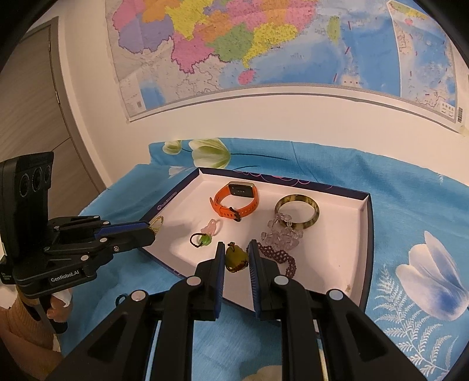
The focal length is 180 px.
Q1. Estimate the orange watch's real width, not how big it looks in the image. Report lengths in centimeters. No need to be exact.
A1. The real width of the orange watch is roughly 7 cm.

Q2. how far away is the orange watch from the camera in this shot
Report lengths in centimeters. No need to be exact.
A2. The orange watch is at a depth of 28 cm.

